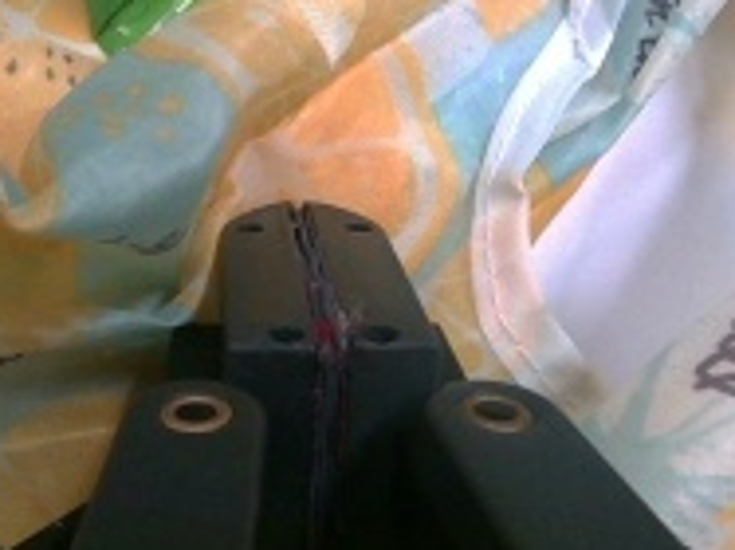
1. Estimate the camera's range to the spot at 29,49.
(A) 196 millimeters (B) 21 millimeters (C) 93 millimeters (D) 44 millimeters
(C) 93 millimeters
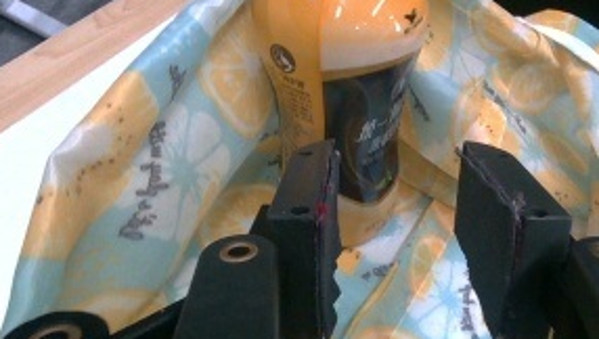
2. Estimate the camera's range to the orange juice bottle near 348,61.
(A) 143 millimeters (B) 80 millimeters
(A) 143 millimeters
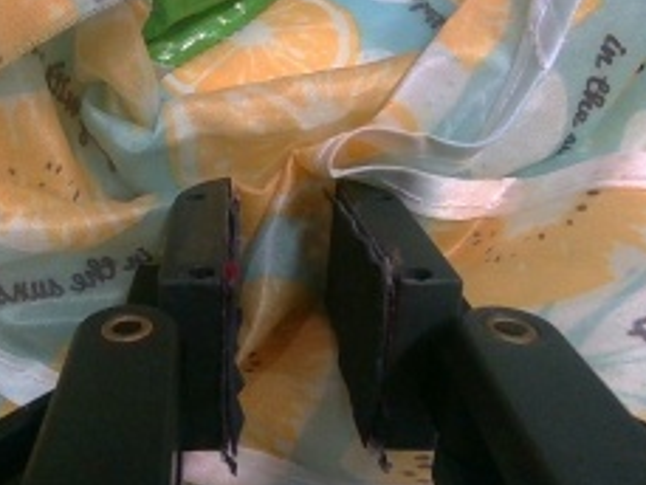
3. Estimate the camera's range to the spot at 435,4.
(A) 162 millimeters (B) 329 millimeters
(A) 162 millimeters
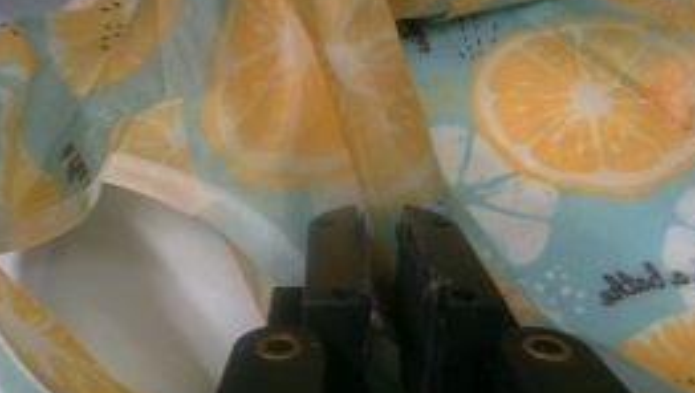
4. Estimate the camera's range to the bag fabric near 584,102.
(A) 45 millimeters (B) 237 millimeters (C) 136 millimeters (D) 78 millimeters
(C) 136 millimeters
